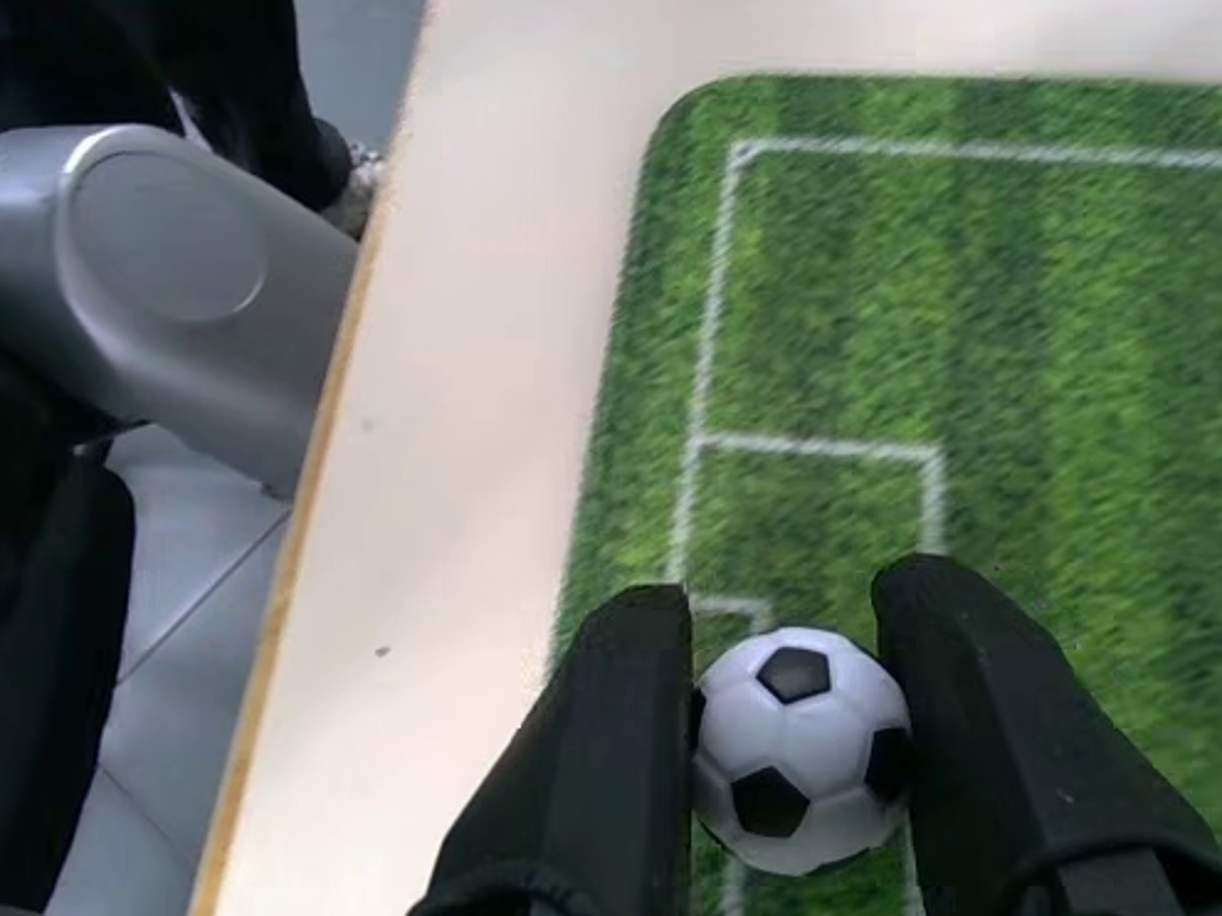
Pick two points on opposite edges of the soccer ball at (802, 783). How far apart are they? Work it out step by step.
Physical size ≈ 2.1 cm
Edge pixels: (802, 628), (802, 875)
Size in pixels = 875 - 628 = 247 px
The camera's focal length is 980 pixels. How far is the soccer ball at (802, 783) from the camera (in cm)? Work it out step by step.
Depth = focal length * physical size / size in pixels = 980 * 2.1 / 247 = 8.3 cm
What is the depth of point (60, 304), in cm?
28.4
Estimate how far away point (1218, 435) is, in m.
0.12
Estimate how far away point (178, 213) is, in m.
0.31
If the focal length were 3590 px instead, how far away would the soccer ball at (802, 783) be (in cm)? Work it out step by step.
Depth = focal length * physical size / size in pixels = 3590 * 2.1 / 247 = 30.5 cm
